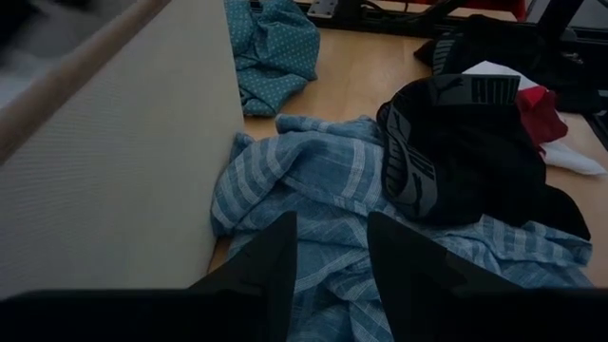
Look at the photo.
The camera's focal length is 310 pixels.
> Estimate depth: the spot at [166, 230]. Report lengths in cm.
I'd say 17.9 centimetres.
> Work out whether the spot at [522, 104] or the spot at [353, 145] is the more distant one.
That's the spot at [522, 104].
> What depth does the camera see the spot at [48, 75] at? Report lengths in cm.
9.6 centimetres, roughly.
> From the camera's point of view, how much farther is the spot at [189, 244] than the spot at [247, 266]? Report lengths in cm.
14.6 centimetres more distance.
